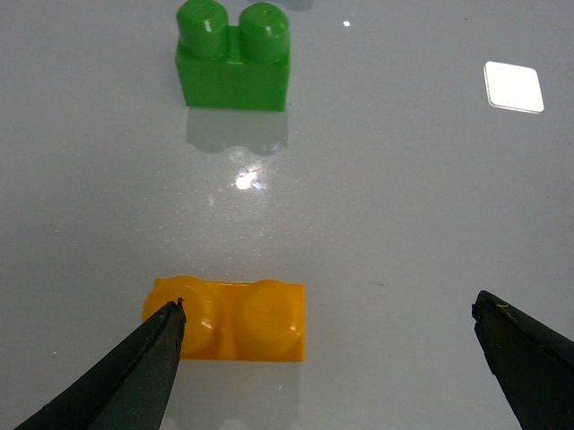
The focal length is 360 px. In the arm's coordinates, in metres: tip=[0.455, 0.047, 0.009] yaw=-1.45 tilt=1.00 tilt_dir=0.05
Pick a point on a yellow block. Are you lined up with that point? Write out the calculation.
Yellow block: pixel (229, 319)
Going straight down, the gripper lands at: (299, 318)
Error right in the image ≈ -0.025 m
Error up in the image ≈ 0.001 m
Image right, in the arm's axes = (cos(yaw), sin(yaw)) = (cos(-1.45), sin(-1.45)) = (0.121, -0.993)
Image up, in the arm's axes = (-sin(yaw), cos(yaw)) = (0.993, 0.121)
Move = error right * image right + error up * image up = -0.025 * (0.121, -0.993) + 0.001 * (0.993, 0.121) = (-0.002, 0.025) m
Goal = tip + move = (0.455, 0.047) + (-0.002, 0.025) = (0.453, 0.072) m
Distance to move = sqrt((-0.002)^2 + 0.025^2) = 0.025 m
Lined up (within 0.02 m)? 0.025 >= 0.02, so no
